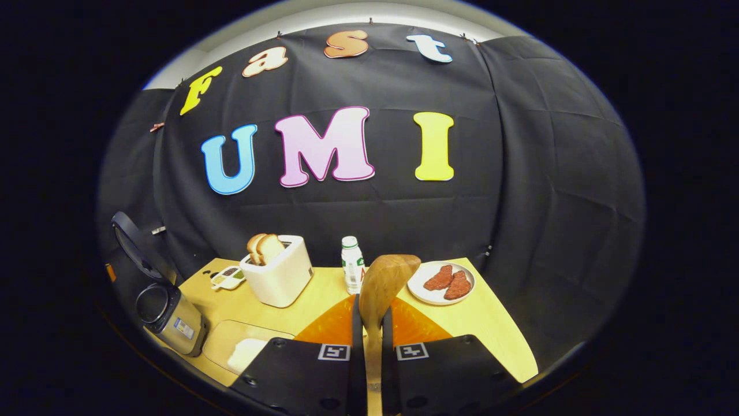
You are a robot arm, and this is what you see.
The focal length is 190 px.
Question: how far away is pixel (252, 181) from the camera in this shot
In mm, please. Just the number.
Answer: 659

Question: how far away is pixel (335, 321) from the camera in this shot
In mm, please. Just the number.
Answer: 93

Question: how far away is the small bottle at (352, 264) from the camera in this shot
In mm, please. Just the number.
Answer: 470

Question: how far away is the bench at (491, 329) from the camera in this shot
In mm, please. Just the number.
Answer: 287

